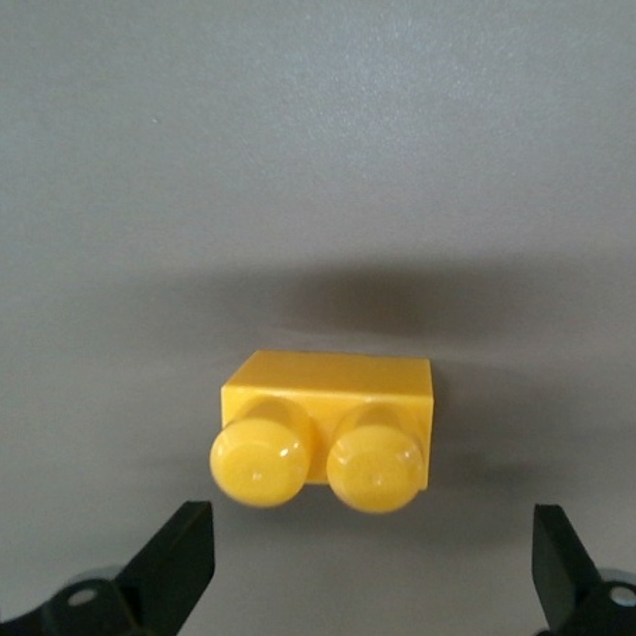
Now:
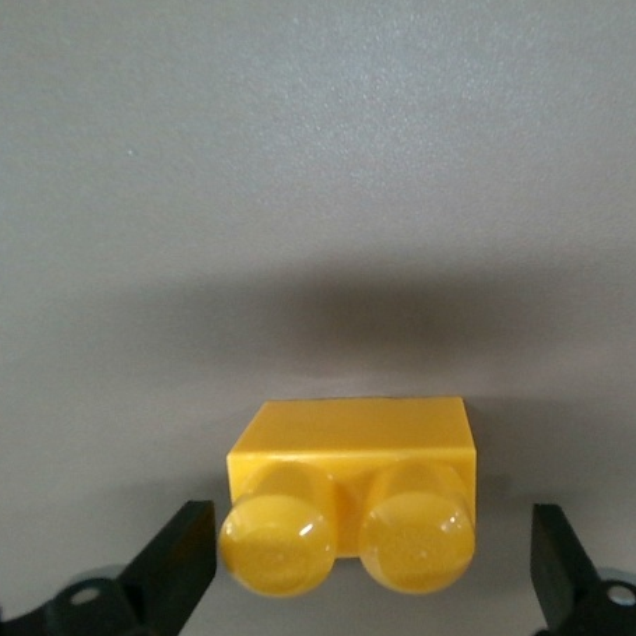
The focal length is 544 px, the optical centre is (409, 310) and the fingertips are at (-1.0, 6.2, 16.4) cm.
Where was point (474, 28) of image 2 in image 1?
[463, 36]
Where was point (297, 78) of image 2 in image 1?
[305, 68]
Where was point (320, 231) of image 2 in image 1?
[316, 204]
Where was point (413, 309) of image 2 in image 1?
[392, 280]
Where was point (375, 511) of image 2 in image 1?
[342, 439]
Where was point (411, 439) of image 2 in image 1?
[380, 387]
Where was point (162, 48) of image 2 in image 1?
[189, 30]
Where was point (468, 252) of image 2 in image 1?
[444, 232]
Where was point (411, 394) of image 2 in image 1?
[385, 354]
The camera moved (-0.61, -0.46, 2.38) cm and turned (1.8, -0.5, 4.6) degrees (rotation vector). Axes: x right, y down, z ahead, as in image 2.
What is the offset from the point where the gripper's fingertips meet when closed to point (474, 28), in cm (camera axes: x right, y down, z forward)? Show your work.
Same point in image 1: (463, 36)
Lens distortion: small
Without the rotation = (463, 36) rotated by (-1.8, 0.5, -4.6) degrees = (446, 53)
Disparity in x = 446 - 474 = -28 px
Pixels from centre = 446 - 409 = 37 px
Depth = (focal length × move right - pixels from centre × move ahead) / disparity = (544 × (-0.61) - 37 × 2.38) / (-28) = (-331.84 - 88.06) / (-28) = -419.9 / (-28) = 15.0 cm
Right of the camera = (x - centre x) × depth / focal length = (474 - 409) × 15.0 / 544 = 1.8 cm
Down from the camera = (y - centre y) × depth / focal length = (28 - 310) × 15.0 / 544 = -7.8 cm
Offset = (right, down, depth) - fingertips = (1.8, -7.8, 15.0) - (-1.0, 6.2, 16.4) = (2.8, -14.0, -1.4) cm
Between the fingers? no
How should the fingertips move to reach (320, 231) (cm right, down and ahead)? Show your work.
Same point in image 1: (316, 204)
Lens distortion: small
Without the rotation = (316, 204) rotated by (-1.8, 0.5, -4.6) degrees = (314, 229)
Disparity in x = 314 - 320 = -6 px, too small to triangulate
Depth by eye ≈ 15.6 cm
Right of the camera = (x - centre x) × depth / focal length = (320 - 409) × 15.6 / 544 = -2.6 cm
Down from the camera = (y - centre y) × depth / focal length = (231 - 310) × 15.6 / 544 = -2.3 cm
Offset = (right, down, depth) - fingertips = (-2.6, -2.3, 15.6) - (-1.0, 6.2, 16.4) = (-1.6, -8.5, -0.8) cm
Between the fingers? no
